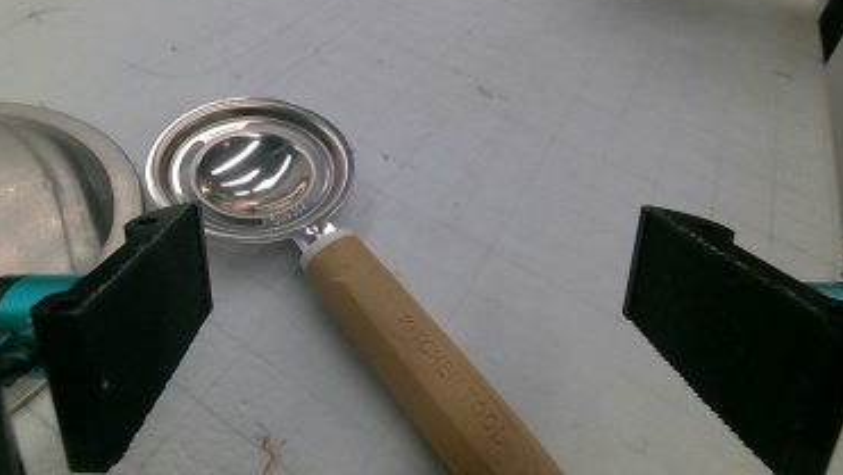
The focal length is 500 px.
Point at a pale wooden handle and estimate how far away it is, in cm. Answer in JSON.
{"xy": [476, 435], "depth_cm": 12.2}
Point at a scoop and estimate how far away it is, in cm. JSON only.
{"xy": [248, 157], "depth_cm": 18.8}
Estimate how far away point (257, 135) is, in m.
0.195
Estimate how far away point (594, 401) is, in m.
0.148
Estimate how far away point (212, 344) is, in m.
0.146
